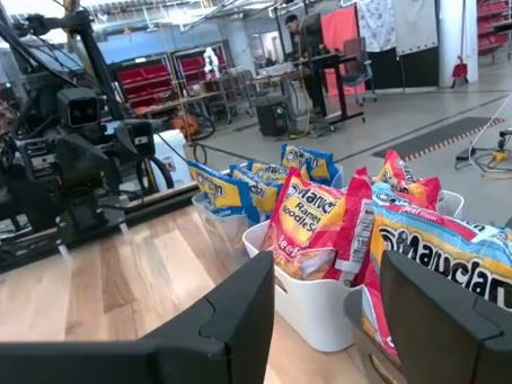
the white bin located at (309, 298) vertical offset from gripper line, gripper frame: Down 4.8 inches
